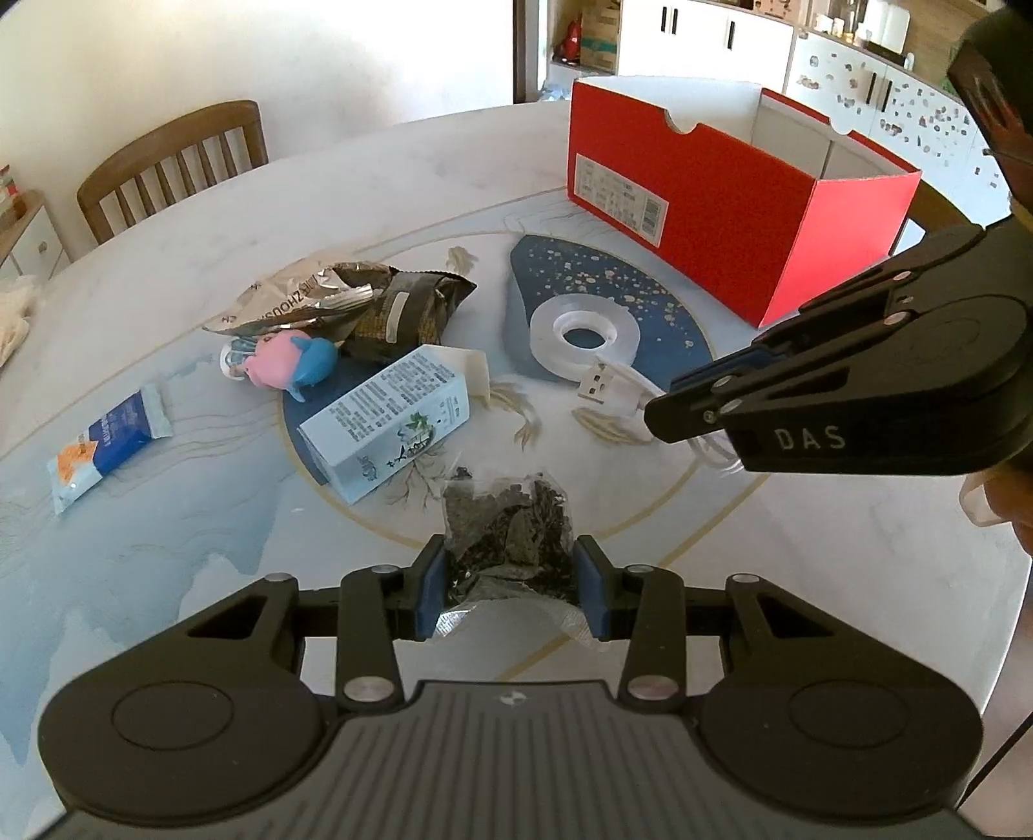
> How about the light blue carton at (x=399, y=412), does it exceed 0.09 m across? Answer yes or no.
no
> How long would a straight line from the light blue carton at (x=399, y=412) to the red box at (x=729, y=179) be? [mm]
225 mm
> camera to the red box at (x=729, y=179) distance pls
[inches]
9 in
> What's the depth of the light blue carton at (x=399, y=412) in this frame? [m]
0.19 m
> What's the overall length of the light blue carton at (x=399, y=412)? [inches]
3 in
